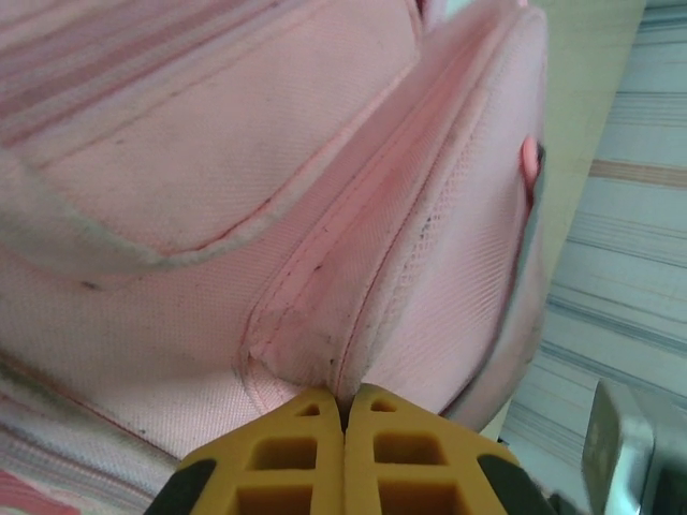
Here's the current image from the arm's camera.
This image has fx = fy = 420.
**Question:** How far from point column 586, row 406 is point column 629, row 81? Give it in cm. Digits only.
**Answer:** 49.6

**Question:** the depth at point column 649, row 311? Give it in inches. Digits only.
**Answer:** 23.0

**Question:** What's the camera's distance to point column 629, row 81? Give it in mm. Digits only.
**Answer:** 627

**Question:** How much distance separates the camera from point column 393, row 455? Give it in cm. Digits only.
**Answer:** 7.3

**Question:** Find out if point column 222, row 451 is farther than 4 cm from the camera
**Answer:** Yes

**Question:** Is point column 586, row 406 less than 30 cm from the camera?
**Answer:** No

